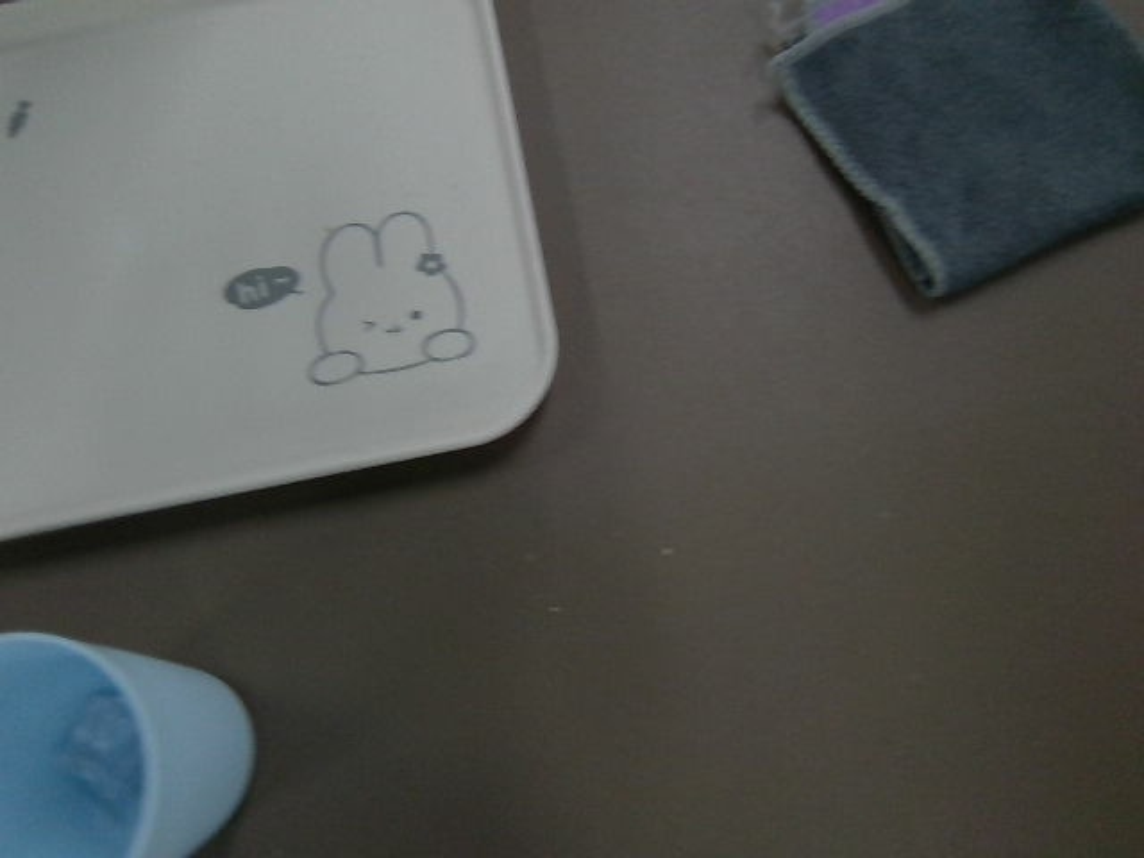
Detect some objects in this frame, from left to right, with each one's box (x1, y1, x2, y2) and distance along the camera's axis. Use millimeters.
light blue cup: [0, 633, 254, 858]; 258 mm
white tray: [0, 0, 556, 536]; 312 mm
dark blue cloth: [774, 0, 1144, 297]; 307 mm

